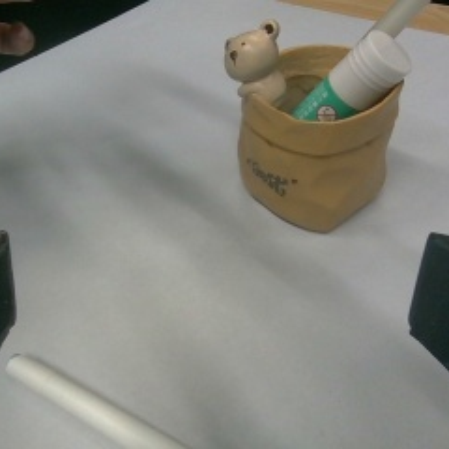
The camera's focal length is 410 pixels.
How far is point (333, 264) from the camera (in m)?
0.218
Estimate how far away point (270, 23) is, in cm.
19.4
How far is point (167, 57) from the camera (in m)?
0.432
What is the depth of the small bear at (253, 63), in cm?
19.7
